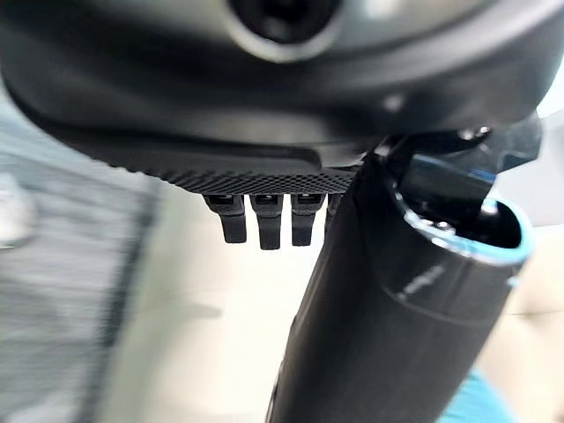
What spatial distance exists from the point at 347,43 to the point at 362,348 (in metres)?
0.06

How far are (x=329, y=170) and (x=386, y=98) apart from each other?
1.21 inches

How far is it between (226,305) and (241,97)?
10.65 inches

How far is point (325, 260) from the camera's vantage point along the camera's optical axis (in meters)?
0.07

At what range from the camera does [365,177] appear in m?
0.06

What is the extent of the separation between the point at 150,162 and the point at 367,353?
66 mm

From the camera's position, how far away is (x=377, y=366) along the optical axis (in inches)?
2.37

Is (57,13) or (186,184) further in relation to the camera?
(186,184)

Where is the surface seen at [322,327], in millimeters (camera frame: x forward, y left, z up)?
(68, -7, -27)

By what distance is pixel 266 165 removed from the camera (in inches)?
2.51

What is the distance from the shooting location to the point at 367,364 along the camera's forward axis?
61 millimetres

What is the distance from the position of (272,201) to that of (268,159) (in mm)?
67

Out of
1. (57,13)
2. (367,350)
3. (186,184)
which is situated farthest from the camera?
(186,184)

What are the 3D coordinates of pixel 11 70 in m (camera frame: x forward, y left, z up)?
(0.045, 0.049, 0.026)

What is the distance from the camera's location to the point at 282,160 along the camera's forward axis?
0.06 m

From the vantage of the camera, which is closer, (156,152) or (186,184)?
(156,152)

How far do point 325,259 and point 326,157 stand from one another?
0.03 meters

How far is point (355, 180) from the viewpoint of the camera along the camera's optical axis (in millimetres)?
64

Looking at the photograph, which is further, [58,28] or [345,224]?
[345,224]

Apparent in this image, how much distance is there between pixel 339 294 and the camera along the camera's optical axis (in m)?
0.06

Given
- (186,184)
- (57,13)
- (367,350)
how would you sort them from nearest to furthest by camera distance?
(57,13), (367,350), (186,184)

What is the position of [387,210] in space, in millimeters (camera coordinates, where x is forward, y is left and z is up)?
(55, -19, 2)

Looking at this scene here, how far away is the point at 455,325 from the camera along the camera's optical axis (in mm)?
54
